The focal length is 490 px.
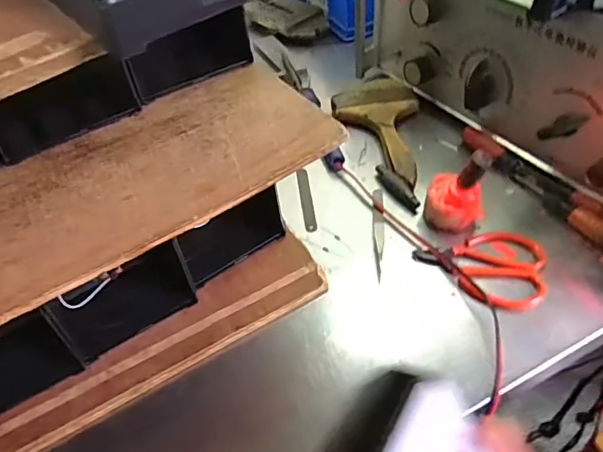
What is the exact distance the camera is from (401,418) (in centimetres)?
23.2

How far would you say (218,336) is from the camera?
1.289ft

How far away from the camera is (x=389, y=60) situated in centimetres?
63.5

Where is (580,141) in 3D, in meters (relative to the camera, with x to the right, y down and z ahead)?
(0.259, -0.078, 0.451)

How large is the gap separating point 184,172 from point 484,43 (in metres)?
0.35

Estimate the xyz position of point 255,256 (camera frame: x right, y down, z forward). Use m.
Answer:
(-0.042, 0.028, 0.445)

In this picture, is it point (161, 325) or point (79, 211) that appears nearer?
point (79, 211)

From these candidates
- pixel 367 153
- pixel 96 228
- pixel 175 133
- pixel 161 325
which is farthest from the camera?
pixel 367 153

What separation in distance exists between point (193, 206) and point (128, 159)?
0.229ft

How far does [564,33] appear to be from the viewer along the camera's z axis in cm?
42.0

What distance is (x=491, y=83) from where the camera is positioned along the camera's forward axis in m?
0.51

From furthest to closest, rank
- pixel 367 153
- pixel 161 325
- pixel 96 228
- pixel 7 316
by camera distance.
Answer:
1. pixel 367 153
2. pixel 161 325
3. pixel 96 228
4. pixel 7 316

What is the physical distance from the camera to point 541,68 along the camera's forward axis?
0.45 m

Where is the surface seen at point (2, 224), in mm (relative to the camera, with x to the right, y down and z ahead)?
(-177, -1, 288)

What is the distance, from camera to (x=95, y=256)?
0.887 feet

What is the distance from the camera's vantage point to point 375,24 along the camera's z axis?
626 mm

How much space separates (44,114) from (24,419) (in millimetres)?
243

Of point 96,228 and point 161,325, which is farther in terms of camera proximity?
point 161,325

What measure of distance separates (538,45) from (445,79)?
0.426ft

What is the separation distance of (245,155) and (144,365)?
183 millimetres

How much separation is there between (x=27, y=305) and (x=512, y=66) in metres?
0.46

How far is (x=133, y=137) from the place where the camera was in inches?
13.48

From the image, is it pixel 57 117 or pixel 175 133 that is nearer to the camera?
pixel 175 133
